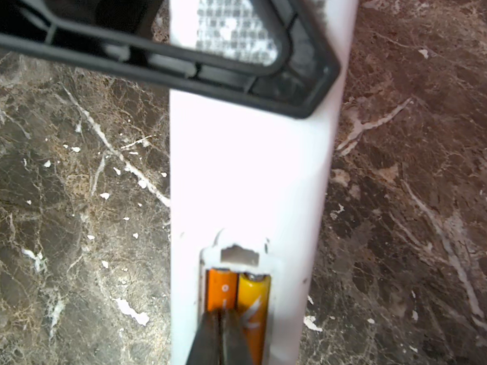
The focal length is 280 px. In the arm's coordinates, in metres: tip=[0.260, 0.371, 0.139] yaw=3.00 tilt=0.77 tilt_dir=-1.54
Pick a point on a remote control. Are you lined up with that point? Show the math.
Remote control: pixel (252, 176)
Where the gripper would land if lowered vertically: (242, 286)
Offset right in the picture ≈ 0.016 m
Offset up in the picture ≈ 0.041 m
Picture right, in the arm's axes = (cos(yaw), sin(yaw)) = (cos(3.00), sin(3.00)) = (-0.990, 0.141)
Picture up, in the arm's axes = (-sin(yaw), cos(yaw)) = (-0.141, -0.990)
Move = offset right × picture right + offset up × picture up = 0.016 × (-0.990, 0.141) + 0.041 × (-0.141, -0.990) = (-0.022, -0.038) m
Target = tip + move = (0.260, 0.371) + (-0.022, -0.038) = (0.238, 0.333) m
Distance to move = √((-0.022)² + (-0.038)²) = 0.044 m
Lined up (within 0.02 m)? 0.044 ≥ 0.02, so no
